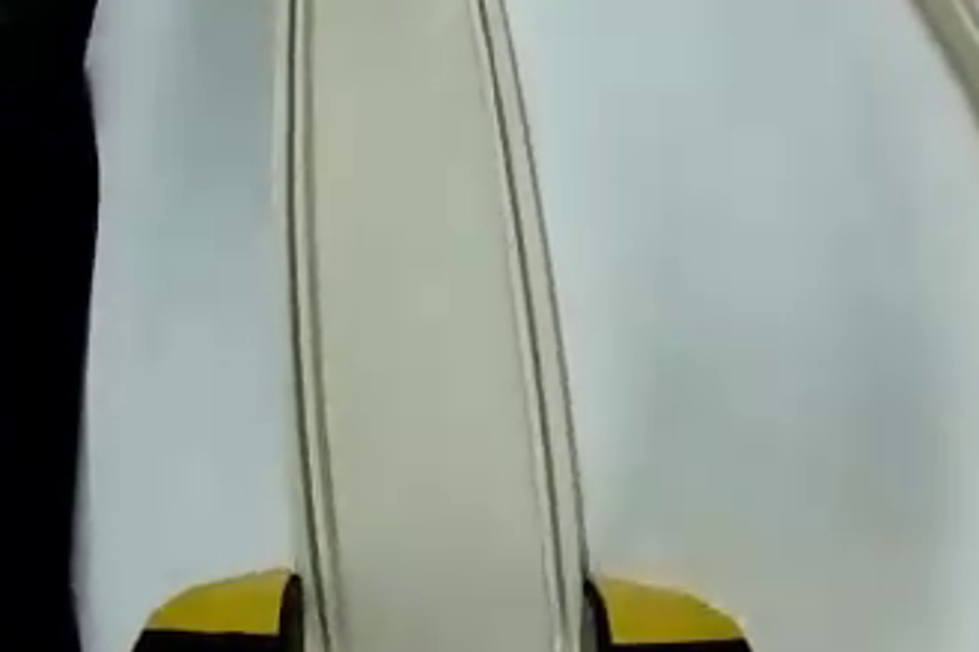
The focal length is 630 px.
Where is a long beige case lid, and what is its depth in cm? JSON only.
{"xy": [441, 528], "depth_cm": 12.0}
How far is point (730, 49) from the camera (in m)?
0.12
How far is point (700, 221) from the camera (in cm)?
12.1
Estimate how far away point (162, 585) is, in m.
0.20
